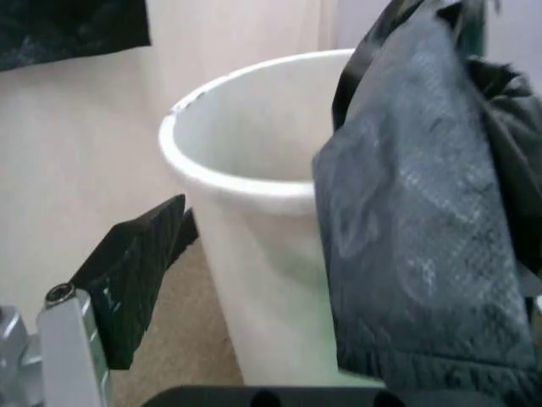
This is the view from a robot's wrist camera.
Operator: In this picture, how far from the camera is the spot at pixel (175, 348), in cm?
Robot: The camera is 41.9 cm from the spot at pixel (175, 348).
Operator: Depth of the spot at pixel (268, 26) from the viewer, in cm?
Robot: About 70.4 cm from the camera.
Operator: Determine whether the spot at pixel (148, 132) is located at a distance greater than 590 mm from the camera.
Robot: No
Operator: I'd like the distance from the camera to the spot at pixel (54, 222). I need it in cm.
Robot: Approximately 36.1 cm.
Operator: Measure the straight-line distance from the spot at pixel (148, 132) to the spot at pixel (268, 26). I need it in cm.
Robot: About 40.5 cm apart.
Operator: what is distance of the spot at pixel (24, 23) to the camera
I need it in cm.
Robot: Somewhere near 28.9 cm.
